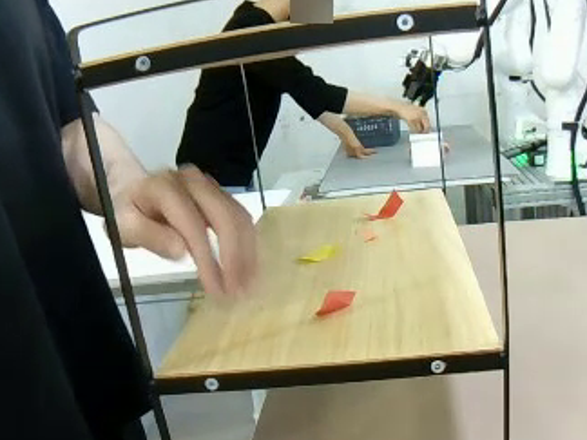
Question: When you look at this photo, can you tell me which of the two, the spot at x=395, y=339 or the spot at x=78, y=303, is positioned farther away from the camera that took it?
[A] the spot at x=395, y=339
[B] the spot at x=78, y=303
Answer: B

Question: How big is the depth gap between the spot at x=470, y=181 and the spot at x=153, y=62?
[A] 33.8 inches
[B] 63.0 inches
Answer: B

Question: I want to know how far the spot at x=365, y=236 is from the camera.
[A] 46.9 inches
[B] 22.4 inches
Answer: B

Question: What distance is the spot at x=53, y=310 from the camera at?
[A] 8.6 inches
[B] 5.5 inches
[C] 13.6 inches
[D] 21.5 inches
Answer: D

Question: Estimate depth: the spot at x=267, y=241.
[A] 15.7 inches
[B] 35.2 inches
[C] 23.5 inches
[D] 52.8 inches
Answer: C

